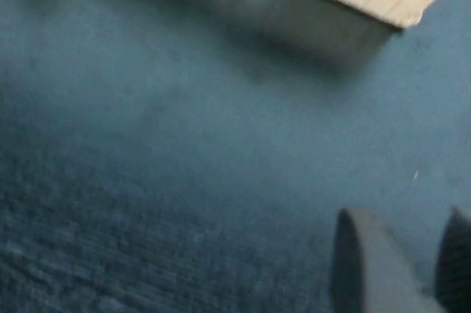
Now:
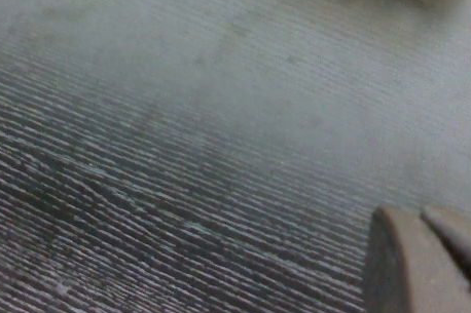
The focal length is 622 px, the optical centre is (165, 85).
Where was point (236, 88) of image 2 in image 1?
[152, 166]
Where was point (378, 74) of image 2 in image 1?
[285, 151]
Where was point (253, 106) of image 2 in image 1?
[169, 183]
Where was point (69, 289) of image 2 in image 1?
out of view
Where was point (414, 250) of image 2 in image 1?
on the gripper
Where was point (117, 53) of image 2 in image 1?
[38, 131]
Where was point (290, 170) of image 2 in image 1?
[202, 247]
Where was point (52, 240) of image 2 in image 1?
out of view
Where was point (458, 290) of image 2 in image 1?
on the gripper
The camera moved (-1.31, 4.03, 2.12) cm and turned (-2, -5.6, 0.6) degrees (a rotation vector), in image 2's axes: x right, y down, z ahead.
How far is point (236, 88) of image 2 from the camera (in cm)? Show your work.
Same point in image 1: (152, 166)
Lens distortion: small
Without the rotation = (152, 166) rotated by (2, 5.6, -0.6) degrees = (214, 144)
Disparity in y = 144 - 88 = 56 px
Pixels from centre = 144 - 85 = 59 px
Depth = (focal length * move down - pixels from centre * move ahead) / disparity = (622 * 4.03 - 59 * 2.12) / 56 = (2506.66 - 125.08) / 56 = 2381.58 / 56 = 42.5 cm
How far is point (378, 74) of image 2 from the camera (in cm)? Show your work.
Same point in image 1: (285, 151)
Lens distortion: small
Without the rotation = (285, 151) rotated by (2, 5.6, -0.6) degrees = (350, 129)
Disparity in y = 129 - 74 = 55 px
Pixels from centre = 129 - 85 = 44 px
Depth = (focal length * move down - pixels from centre * move ahead) / disparity = (622 * 4.03 - 44 * 2.12) / 55 = (2506.66 - 93.28) / 55 = 2413.38 / 55 = 43.9 cm
